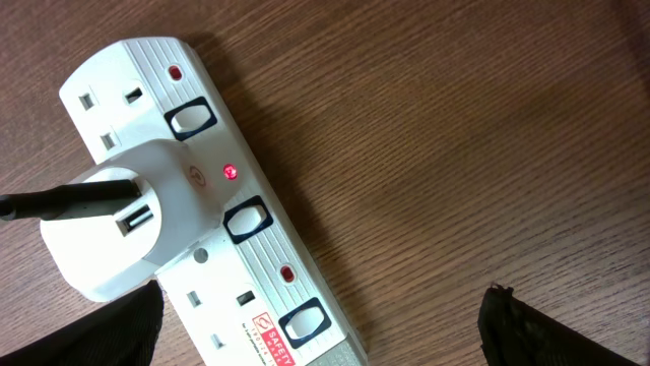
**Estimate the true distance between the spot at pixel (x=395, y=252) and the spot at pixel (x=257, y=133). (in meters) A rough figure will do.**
I get 0.09 m.

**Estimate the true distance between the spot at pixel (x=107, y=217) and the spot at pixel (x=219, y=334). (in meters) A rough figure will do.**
I get 0.07 m.

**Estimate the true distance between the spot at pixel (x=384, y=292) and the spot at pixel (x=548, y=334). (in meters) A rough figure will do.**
I get 0.10 m.

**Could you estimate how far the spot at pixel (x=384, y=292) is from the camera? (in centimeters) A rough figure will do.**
Roughly 17 cm from the viewpoint.

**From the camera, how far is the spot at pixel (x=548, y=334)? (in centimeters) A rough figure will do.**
The depth is 7 cm.

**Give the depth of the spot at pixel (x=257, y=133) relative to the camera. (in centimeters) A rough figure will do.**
I'd say 17 cm.

